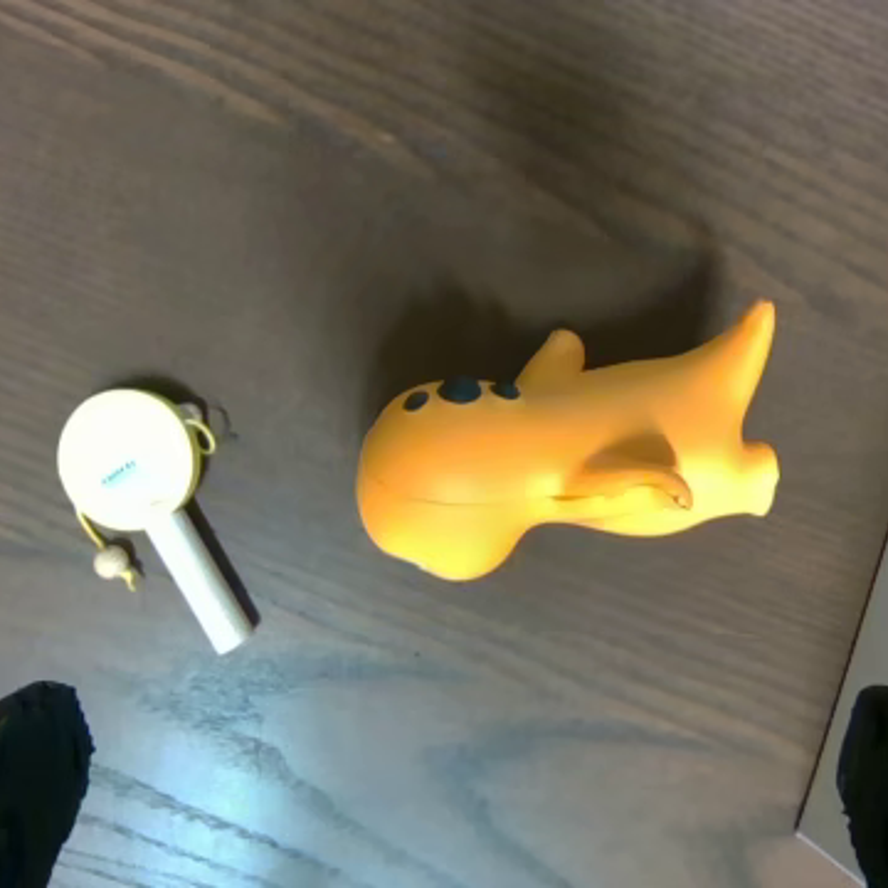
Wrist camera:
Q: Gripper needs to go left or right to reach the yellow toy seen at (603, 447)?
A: Right
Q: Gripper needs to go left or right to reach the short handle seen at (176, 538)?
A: Left
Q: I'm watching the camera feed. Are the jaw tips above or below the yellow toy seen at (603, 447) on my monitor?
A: Below
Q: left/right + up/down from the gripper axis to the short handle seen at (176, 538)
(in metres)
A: Left 0.098 metres, then down 0.084 metres
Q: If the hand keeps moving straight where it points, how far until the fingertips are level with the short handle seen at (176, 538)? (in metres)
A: 0.171 metres
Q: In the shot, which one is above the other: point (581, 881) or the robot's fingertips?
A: The robot's fingertips
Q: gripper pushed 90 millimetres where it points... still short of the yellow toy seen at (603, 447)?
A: Yes
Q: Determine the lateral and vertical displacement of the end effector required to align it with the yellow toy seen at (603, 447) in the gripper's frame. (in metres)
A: Right 0.047 metres, then down 0.038 metres
